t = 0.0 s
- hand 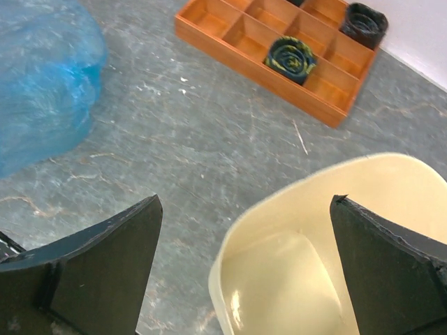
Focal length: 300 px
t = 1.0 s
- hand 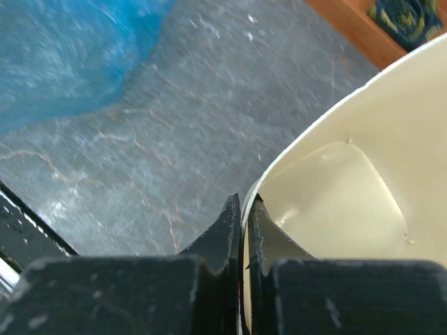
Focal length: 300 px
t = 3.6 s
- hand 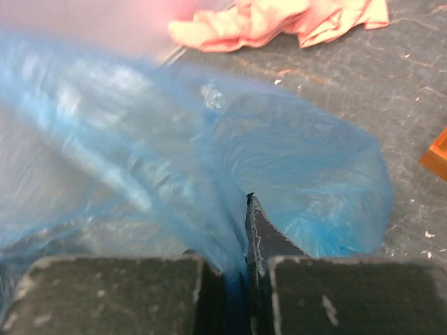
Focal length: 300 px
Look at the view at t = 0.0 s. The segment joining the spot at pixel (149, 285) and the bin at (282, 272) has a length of 18.8 cm.
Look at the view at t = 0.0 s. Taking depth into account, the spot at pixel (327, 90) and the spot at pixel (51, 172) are 48.9 cm apart.
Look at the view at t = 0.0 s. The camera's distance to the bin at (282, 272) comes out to 43.4 cm.
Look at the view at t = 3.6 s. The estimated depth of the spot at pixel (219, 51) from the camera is 55.0 cm.
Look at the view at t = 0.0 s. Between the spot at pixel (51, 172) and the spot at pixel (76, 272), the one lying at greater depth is the spot at pixel (51, 172).
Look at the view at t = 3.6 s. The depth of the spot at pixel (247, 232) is 9.6 cm.
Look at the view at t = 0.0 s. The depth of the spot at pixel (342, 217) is 12.7 cm.
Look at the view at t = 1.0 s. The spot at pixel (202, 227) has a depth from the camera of 36.1 cm.
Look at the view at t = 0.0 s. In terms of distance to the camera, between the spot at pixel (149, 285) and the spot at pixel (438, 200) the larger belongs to the spot at pixel (149, 285).
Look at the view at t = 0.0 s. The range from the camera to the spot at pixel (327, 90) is 56.8 cm.
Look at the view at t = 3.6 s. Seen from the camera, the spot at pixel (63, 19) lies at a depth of 49.3 cm.
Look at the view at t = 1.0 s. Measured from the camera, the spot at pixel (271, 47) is 39.2 cm away.
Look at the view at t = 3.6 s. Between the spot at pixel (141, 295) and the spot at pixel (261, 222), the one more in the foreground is the spot at pixel (141, 295).
